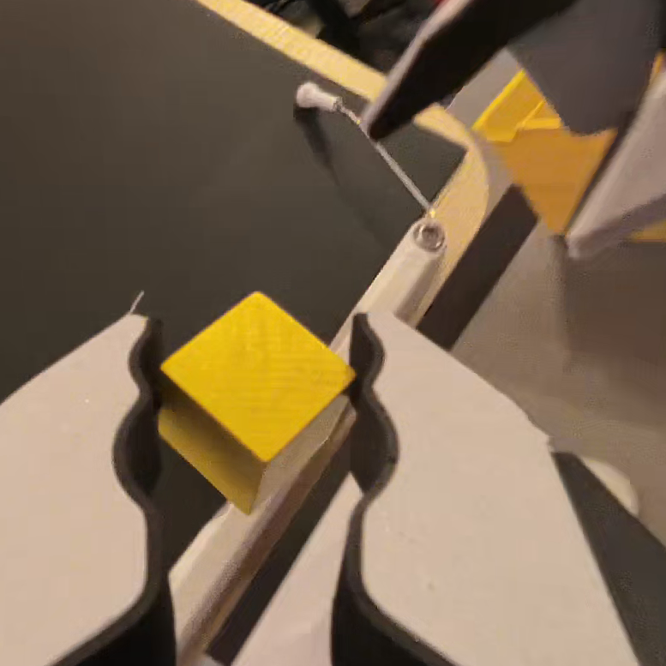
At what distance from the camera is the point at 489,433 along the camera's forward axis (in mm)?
97

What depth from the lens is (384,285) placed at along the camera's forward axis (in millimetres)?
250

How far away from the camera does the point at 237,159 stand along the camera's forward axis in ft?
0.94

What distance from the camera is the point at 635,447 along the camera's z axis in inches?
14.37
